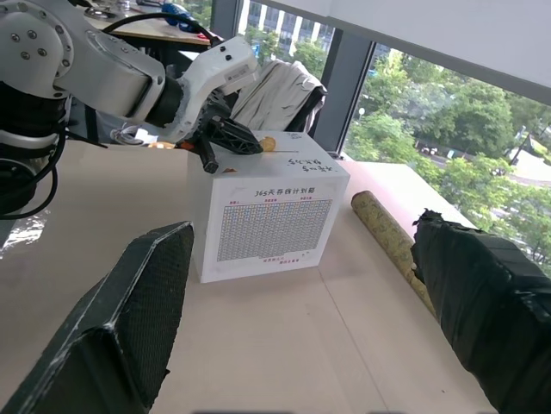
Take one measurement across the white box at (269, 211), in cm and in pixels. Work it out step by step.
Actual size ≈ 17.4 cm
Opposite edges: (259, 132), (278, 271)
Size in the image = √((278 − 259)² + (271 − 132)²) = 140 px
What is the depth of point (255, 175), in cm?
34.1
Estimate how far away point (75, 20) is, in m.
0.248
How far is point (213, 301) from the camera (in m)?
0.384
